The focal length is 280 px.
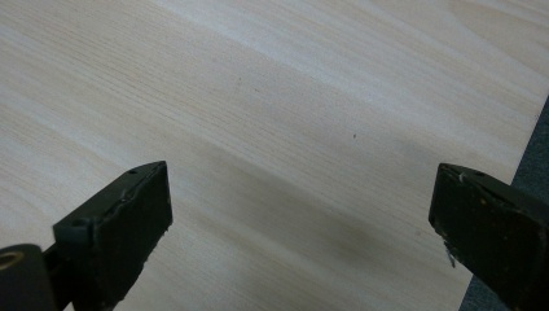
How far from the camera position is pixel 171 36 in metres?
0.14

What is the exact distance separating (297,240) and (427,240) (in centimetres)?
5.9

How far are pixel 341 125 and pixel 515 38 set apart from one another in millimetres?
95

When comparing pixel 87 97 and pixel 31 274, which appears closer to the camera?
pixel 31 274

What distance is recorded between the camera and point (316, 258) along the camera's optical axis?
0.13m

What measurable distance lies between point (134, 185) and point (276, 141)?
0.241ft

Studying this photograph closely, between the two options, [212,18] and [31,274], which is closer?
[31,274]

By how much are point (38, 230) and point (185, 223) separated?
7.1cm

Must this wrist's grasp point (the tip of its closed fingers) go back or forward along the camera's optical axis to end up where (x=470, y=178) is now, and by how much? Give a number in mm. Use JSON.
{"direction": "back", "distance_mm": 37}

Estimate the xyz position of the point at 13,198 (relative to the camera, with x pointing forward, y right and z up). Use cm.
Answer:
(13.5, -12.6, -2.1)

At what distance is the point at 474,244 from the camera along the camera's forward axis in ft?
0.24

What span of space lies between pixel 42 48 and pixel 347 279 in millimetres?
190

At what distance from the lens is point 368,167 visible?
13.1 cm

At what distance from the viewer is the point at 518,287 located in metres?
0.06

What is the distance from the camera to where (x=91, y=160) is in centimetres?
13.6

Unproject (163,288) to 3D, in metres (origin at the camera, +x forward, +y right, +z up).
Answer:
(0.128, -0.050, -0.061)

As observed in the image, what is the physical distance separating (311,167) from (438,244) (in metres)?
0.07

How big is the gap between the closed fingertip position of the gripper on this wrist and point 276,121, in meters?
0.03

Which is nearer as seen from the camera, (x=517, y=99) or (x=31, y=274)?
(x=31, y=274)

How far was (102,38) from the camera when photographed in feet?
0.47

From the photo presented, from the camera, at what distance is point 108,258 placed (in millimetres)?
60

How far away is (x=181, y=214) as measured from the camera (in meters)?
0.13

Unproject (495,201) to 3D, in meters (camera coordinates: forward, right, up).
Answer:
(0.066, 0.053, -0.011)

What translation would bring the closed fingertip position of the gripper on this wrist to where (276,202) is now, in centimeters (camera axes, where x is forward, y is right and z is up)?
(1.8, -0.8, -1.5)

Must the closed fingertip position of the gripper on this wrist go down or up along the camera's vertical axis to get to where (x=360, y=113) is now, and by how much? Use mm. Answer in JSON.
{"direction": "up", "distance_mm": 26}
